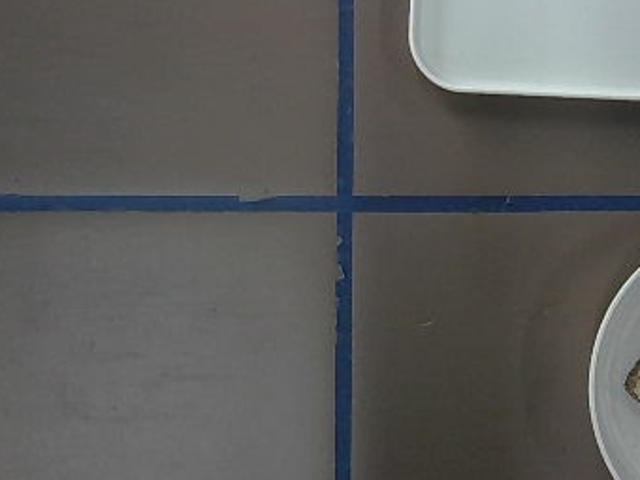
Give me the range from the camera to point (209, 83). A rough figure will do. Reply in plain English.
It's 53 centimeters away.
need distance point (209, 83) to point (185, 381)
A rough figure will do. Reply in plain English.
Around 18 centimeters, point to point.
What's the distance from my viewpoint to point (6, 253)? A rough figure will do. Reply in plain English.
Approximately 54 centimeters.
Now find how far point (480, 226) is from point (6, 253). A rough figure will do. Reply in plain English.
Close to 29 centimeters.
